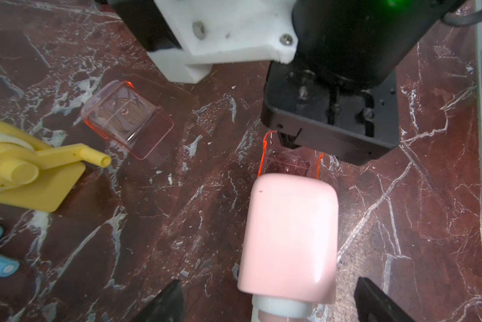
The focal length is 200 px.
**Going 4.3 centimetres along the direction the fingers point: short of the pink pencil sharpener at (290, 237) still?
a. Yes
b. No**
b

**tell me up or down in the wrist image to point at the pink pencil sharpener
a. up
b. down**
a

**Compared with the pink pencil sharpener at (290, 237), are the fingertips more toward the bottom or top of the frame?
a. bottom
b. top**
a

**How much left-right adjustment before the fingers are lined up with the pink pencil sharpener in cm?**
1.1 centimetres right

